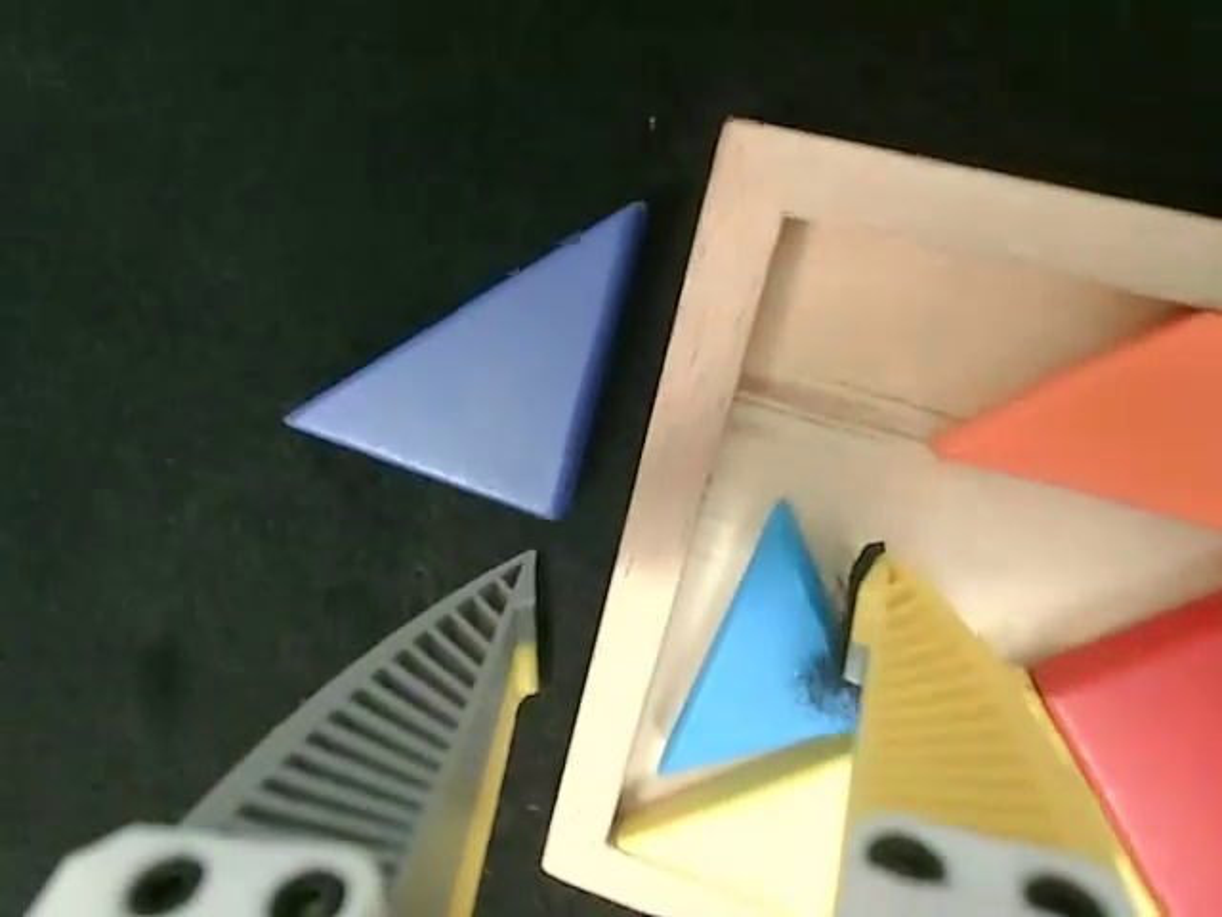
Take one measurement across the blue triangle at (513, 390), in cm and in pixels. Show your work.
True size ≈ 3.1 cm
Edges: (462, 308), (574, 488)
Apparent size = √((574 - 462)² + (488 - 308)²) = 212 px
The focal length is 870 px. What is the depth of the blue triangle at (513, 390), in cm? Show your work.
Depth = focal length · true size / apparent size = 870 · 3.1 / 212 = 12.7 cm
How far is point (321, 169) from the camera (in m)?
0.131
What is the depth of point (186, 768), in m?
0.170
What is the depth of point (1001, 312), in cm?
11.1
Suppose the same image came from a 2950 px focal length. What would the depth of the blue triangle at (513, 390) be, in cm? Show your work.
Depth = focal length · true size / apparent size = 2950 · 3.1 / 212 = 43.1 cm
